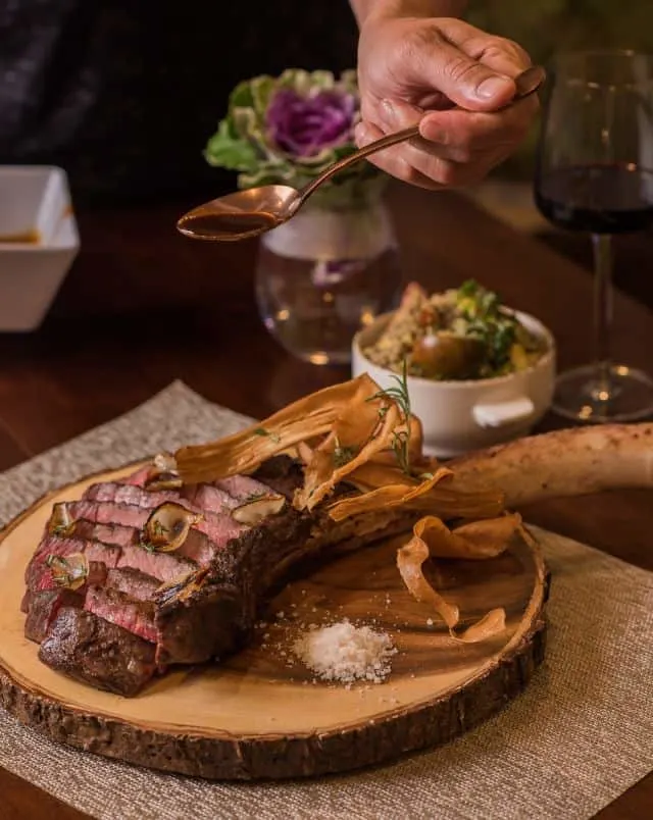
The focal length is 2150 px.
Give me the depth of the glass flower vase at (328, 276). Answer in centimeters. Maybe 137.9 centimeters.
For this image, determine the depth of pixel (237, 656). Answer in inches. That's 40.9 inches.
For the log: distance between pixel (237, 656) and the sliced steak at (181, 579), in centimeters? Best guess: 4.7 centimeters.
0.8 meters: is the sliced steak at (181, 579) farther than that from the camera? Yes.
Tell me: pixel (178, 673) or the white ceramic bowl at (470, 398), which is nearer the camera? Pixel (178, 673) is closer to the camera.
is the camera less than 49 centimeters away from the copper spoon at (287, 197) No.
